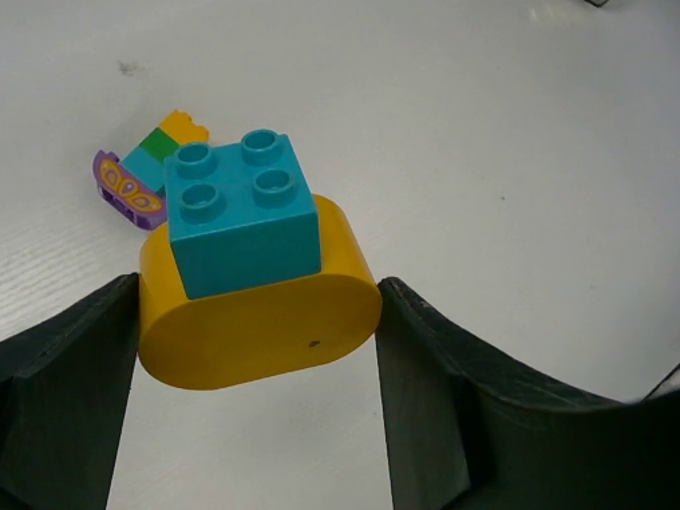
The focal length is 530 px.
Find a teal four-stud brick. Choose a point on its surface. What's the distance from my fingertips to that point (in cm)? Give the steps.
Where the fingertips would meet: at (252, 290), depth ≈ 14.9 cm
Teal four-stud brick: at (242, 216), depth ≈ 10.6 cm
Ahead = object depth - fingertip depth = 10.6 - 14.9 = -4.3 cm
Right of the fingertips ≈ 0.0 cm
Down from the fingertips ≈ -2.0 cm
Total distance = √(ahead² + right² + down²) = √((-4.3)² + 0.0² + (-2.0)²) = 4.7 cm
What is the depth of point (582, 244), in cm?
44.9
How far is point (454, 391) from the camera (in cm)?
7.7
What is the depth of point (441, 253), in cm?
41.6
